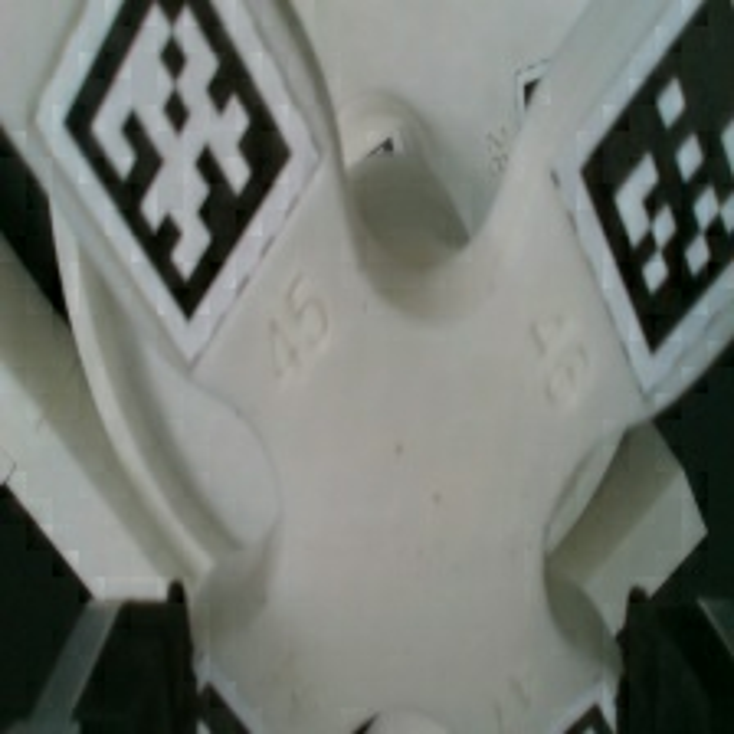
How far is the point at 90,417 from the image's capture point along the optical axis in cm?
17.3

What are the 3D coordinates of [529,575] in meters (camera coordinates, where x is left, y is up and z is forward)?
(-0.024, -0.019, 0.080)

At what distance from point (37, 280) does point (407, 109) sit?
13.1cm

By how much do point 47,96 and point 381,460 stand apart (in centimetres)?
5.0

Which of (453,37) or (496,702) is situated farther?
(453,37)

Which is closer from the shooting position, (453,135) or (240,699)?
(240,699)

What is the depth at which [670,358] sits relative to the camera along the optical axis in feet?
0.236

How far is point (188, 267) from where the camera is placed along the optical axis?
0.218 ft

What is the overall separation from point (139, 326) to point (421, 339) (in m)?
0.038

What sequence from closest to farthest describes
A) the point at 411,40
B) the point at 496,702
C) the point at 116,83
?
the point at 116,83 → the point at 496,702 → the point at 411,40

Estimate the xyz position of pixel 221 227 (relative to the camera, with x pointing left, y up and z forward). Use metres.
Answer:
(0.019, 0.009, 0.065)

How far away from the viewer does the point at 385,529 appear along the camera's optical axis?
0.259 ft

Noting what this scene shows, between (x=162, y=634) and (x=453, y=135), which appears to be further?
(x=453, y=135)

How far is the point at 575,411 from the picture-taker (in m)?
0.075

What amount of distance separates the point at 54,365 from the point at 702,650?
181mm

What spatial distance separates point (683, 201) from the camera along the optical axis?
67 mm

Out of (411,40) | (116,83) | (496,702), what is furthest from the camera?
(411,40)

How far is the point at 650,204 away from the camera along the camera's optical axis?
6.7 cm

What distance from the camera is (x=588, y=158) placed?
6.6cm

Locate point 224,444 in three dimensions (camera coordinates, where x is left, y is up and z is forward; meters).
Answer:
(0.055, -0.017, 0.194)

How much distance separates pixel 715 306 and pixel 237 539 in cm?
16.8

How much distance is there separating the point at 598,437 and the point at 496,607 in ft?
0.071

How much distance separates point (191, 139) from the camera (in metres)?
0.062
